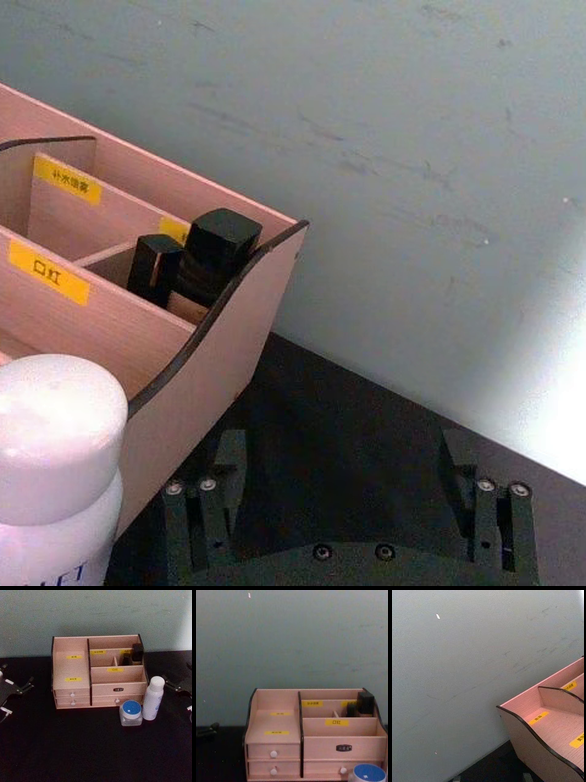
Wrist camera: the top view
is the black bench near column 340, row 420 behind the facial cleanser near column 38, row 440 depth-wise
yes

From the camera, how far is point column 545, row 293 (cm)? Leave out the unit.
37.0

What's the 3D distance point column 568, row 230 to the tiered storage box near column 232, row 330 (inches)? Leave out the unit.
10.4

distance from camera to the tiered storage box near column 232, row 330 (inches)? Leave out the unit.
10.4

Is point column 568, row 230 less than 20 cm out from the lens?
no

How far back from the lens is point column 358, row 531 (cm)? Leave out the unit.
28.4

